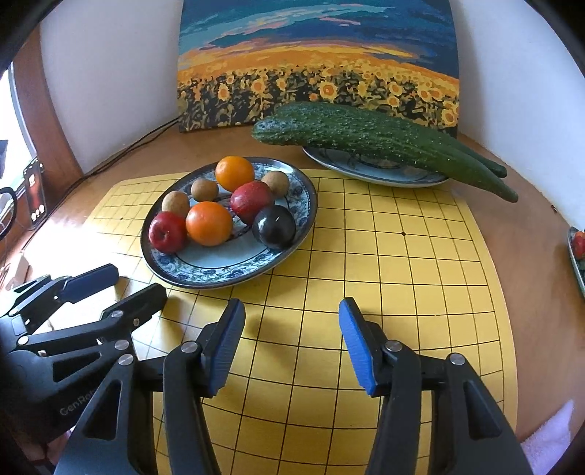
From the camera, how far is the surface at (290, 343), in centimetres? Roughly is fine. 12 centimetres.
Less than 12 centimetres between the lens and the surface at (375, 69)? Nope.
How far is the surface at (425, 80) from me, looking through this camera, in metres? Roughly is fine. 0.23 metres.
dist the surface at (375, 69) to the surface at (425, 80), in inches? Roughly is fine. 3 inches.
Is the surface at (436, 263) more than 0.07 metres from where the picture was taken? Yep.
